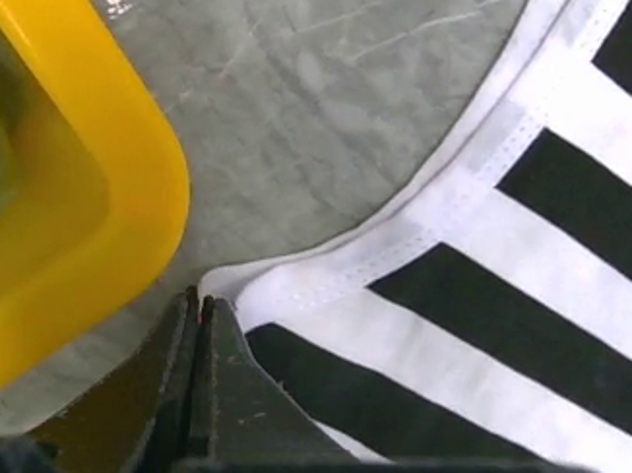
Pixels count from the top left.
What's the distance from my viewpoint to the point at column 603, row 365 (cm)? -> 23 cm
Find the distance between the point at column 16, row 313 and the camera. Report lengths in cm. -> 11 cm
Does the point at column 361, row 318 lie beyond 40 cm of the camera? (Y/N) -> N
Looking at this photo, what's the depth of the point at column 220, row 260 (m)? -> 0.18 m
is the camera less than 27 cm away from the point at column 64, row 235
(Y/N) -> Y
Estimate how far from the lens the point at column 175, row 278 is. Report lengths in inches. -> 7 in
